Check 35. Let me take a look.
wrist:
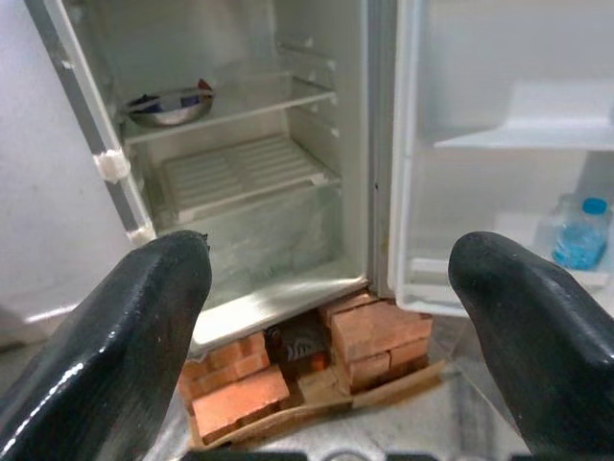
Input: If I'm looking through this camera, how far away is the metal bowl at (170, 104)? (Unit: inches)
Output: 25.2
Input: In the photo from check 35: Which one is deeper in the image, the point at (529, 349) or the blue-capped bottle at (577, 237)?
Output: blue-capped bottle at (577, 237)
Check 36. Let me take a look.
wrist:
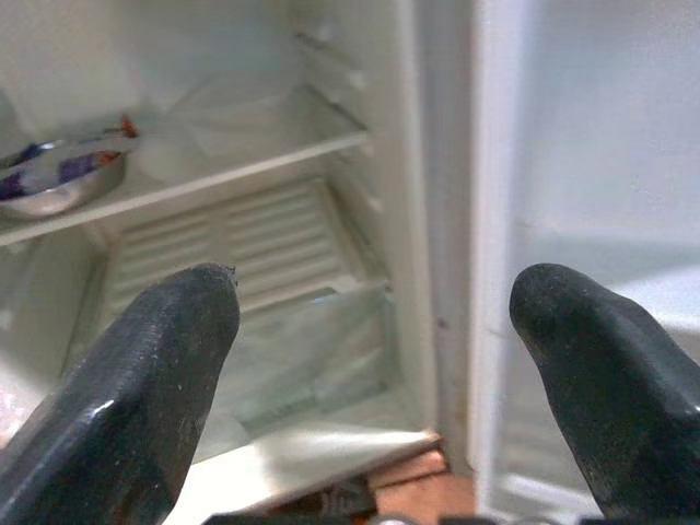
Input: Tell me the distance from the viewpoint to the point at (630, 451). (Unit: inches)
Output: 2.6
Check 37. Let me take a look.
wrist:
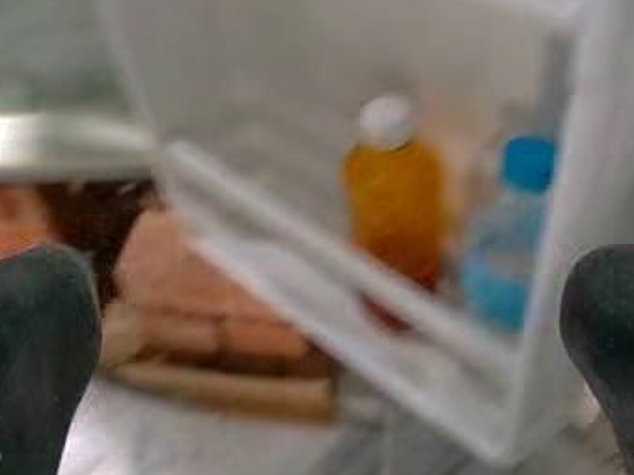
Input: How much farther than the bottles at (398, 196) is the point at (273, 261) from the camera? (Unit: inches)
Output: 4.0
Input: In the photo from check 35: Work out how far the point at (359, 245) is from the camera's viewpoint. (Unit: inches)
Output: 33.4
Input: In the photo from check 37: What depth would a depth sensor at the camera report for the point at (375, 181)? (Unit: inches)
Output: 18.6
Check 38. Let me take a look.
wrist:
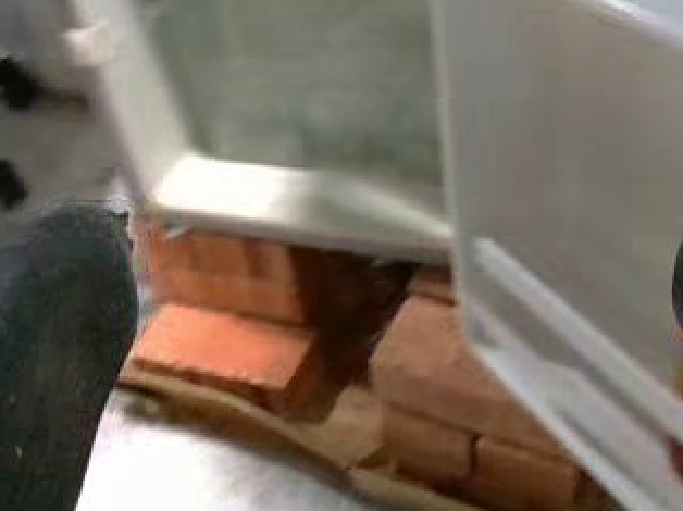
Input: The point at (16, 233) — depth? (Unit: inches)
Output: 3.3
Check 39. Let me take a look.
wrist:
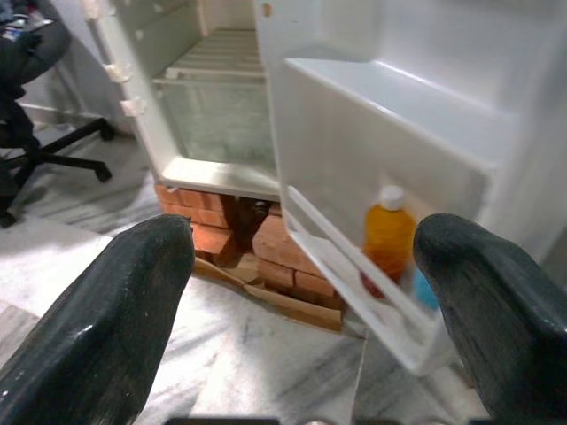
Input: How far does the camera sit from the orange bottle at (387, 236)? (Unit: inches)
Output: 19.2
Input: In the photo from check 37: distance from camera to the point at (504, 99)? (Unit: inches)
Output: 15.6
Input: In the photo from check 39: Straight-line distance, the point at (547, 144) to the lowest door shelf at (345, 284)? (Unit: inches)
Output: 15.2
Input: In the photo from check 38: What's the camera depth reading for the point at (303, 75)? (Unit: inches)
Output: 34.3
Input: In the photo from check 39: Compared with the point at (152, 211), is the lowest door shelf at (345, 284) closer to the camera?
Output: yes
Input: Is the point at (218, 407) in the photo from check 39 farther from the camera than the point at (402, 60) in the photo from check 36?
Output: yes
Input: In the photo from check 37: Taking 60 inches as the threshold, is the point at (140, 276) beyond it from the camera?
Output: no
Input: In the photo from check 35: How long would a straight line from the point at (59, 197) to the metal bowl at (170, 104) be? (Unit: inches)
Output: 18.9
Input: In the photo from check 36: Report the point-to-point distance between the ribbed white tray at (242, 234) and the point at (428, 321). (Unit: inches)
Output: 11.0
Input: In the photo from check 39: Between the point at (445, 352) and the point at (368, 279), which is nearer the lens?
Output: point at (445, 352)
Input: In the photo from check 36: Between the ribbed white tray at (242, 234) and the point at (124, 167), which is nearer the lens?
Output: point at (124, 167)
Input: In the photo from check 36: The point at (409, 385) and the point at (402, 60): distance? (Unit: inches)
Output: 17.4
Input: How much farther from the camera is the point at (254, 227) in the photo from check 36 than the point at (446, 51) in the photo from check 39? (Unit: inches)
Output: 10.1
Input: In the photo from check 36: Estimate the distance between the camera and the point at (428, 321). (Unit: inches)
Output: 17.8
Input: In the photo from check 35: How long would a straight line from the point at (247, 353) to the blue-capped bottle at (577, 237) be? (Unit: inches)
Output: 26.4
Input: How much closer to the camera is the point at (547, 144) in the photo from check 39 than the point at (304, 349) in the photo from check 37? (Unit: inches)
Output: 22.9
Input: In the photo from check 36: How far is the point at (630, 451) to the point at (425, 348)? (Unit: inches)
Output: 16.7
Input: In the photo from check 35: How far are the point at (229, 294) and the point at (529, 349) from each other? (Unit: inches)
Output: 32.2
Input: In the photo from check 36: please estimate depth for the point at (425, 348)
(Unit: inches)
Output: 19.0
